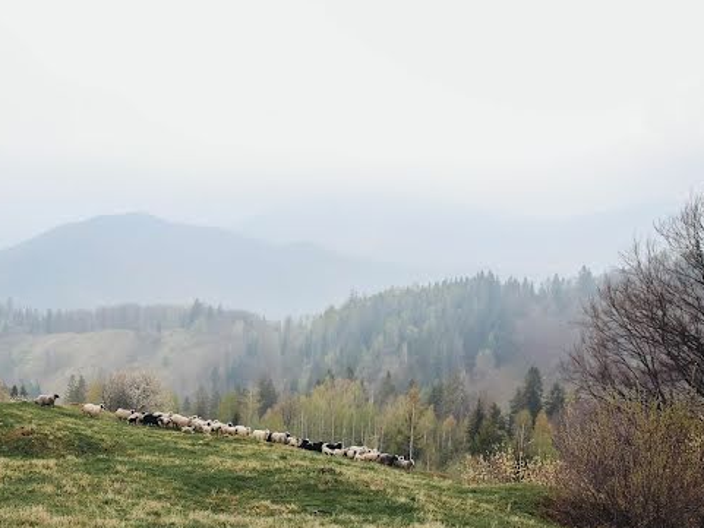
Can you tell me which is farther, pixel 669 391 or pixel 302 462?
pixel 669 391

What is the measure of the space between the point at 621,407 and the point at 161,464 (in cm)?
2108

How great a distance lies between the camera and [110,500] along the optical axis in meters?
20.6

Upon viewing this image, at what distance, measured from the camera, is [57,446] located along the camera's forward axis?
28767 millimetres

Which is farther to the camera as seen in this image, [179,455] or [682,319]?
[682,319]

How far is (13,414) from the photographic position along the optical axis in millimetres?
38198

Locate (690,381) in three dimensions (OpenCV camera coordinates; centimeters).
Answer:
(1814, 667, 3637)

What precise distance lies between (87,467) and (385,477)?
48.4 feet

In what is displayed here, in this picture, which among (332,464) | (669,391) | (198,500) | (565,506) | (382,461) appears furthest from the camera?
(382,461)

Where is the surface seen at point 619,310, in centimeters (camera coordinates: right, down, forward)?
(1586, 312, 4006)

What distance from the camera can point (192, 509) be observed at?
2059 cm

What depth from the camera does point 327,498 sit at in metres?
24.6

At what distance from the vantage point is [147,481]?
24251 mm

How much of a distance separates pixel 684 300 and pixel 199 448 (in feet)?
94.6

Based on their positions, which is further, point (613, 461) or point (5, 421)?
point (5, 421)

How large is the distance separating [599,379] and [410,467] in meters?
15.3

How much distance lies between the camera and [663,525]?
2421 centimetres

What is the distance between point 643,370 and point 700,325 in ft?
13.2

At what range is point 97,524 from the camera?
16583 mm

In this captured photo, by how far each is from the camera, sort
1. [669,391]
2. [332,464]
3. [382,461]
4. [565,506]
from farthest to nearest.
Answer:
[382,461], [669,391], [332,464], [565,506]

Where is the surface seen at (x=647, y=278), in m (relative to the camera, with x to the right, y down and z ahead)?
(17.07, 1.16, 39.52)

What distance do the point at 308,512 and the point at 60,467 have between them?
39.3 ft

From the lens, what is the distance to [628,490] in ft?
83.3
